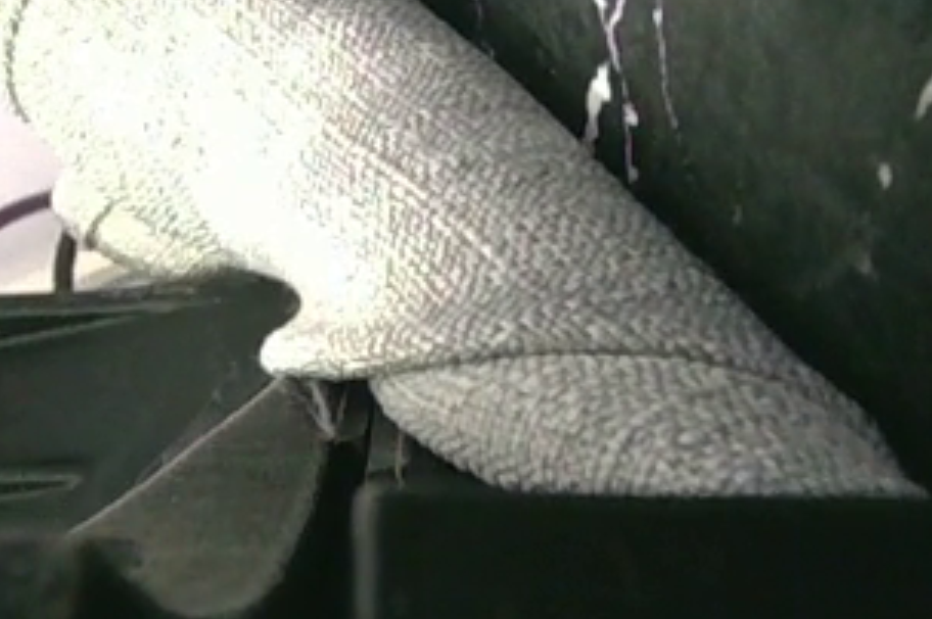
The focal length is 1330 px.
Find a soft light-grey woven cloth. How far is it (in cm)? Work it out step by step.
Location: (289, 136)
Edges: (321, 377), (550, 117)
Apparent span = sqrt((550 - 321)^2 + (377 - 117)^2) = 346 px
Real span ≈ 2.9 cm
Depth = focal length * real span / apparent span = 1330 * 2.9 / 346 = 11.1 cm
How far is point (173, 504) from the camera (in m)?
0.083
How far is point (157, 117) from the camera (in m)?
0.135
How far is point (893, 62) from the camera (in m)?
0.069
